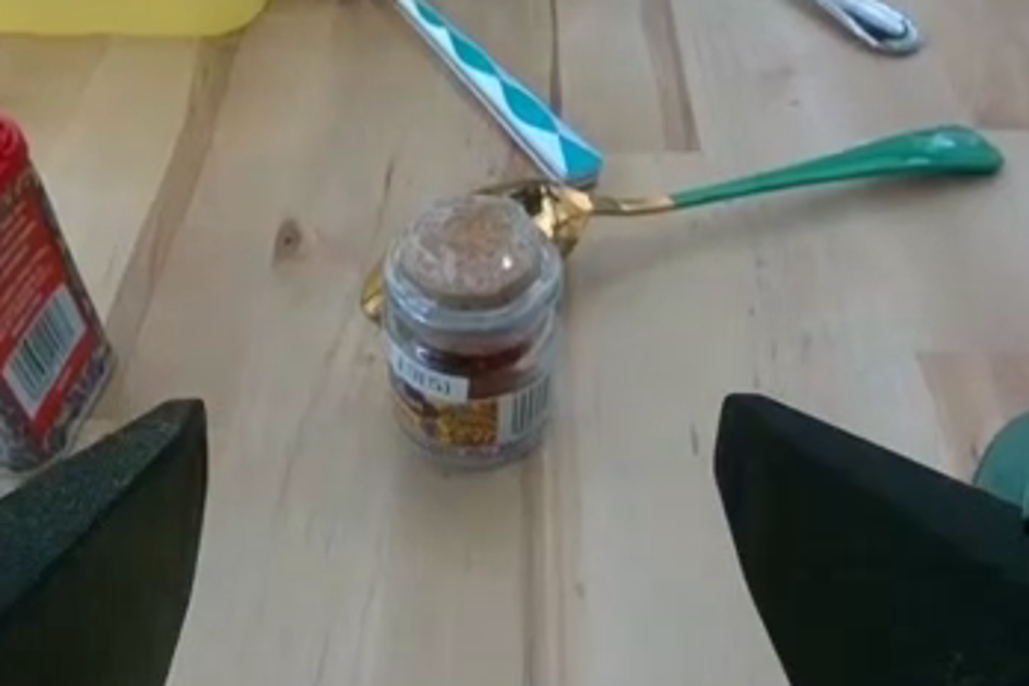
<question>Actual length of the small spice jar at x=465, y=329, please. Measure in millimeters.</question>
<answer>About 64mm</answer>
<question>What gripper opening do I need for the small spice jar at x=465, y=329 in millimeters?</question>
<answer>About 38mm</answer>
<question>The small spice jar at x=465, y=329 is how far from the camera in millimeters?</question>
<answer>About 200mm</answer>
